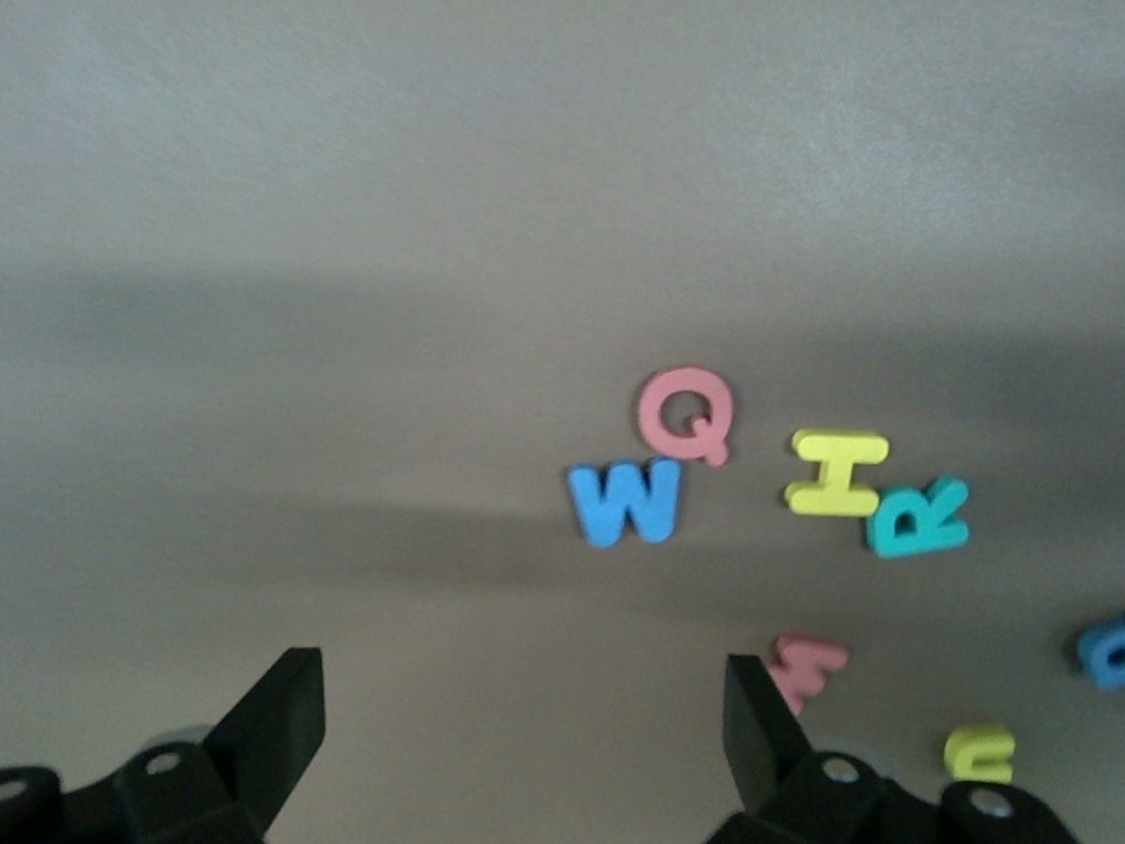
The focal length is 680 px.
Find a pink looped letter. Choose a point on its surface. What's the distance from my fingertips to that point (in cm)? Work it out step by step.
Where the fingertips would meet: at (525, 687), depth: about 16.4 cm
Pink looped letter: at (709, 429), depth: about 23.8 cm
Forward = object depth - fingertip depth = 23.8 - 16.4 = 7.4 cm
Right of the fingertips: about 6.0 cm
Down from the fingertips: about -6.2 cm
Total distance = sqrt(forward^2 + right^2 + down^2) = sqrt(7.4^2 + 6.0^2 + (-6.2)^2) = 11.4 cm
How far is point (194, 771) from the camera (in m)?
0.102
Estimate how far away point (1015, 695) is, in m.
0.276
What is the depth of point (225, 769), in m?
0.113
